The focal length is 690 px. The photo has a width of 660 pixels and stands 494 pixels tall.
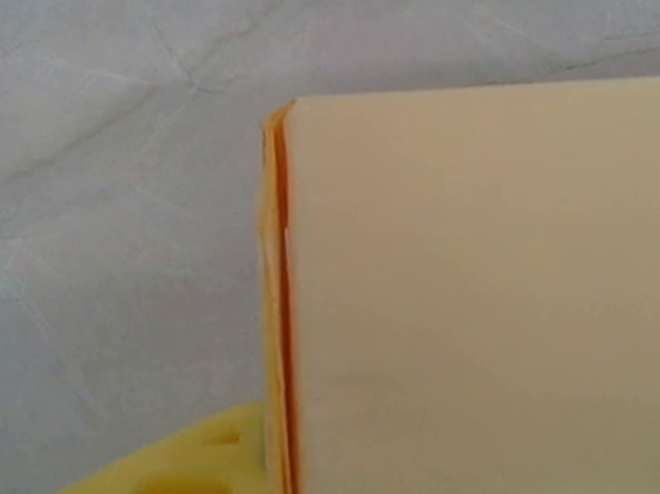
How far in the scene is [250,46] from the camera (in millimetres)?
187

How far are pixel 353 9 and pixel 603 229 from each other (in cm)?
15.2

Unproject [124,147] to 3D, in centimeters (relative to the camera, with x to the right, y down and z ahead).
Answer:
(-5.3, -2.6, 17.2)

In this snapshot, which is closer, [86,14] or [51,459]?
[51,459]

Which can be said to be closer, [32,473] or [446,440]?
[446,440]

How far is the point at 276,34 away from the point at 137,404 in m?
0.106

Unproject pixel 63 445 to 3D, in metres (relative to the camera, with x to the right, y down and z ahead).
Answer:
(-0.055, 0.041, 0.144)

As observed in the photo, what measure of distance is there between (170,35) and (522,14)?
0.102m

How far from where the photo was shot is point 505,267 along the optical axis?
0.185 ft

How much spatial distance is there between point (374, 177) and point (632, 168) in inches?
0.91

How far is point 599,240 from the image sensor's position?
0.191 feet

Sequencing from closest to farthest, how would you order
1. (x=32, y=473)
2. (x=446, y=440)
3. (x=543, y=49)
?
(x=446, y=440)
(x=32, y=473)
(x=543, y=49)

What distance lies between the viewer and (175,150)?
17.3 centimetres

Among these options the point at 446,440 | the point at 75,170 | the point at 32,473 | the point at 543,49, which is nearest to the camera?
the point at 446,440

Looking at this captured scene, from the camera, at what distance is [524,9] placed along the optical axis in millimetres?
198

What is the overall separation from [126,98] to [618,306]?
0.151 m

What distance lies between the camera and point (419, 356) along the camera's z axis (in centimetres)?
5.3

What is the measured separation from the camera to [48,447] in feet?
0.470

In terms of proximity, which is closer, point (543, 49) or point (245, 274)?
point (245, 274)

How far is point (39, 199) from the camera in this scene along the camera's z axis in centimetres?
16.5

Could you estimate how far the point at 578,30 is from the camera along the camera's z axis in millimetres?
196

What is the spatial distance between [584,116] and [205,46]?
0.471ft

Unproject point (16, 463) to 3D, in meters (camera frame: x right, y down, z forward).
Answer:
(-0.064, 0.044, 0.142)
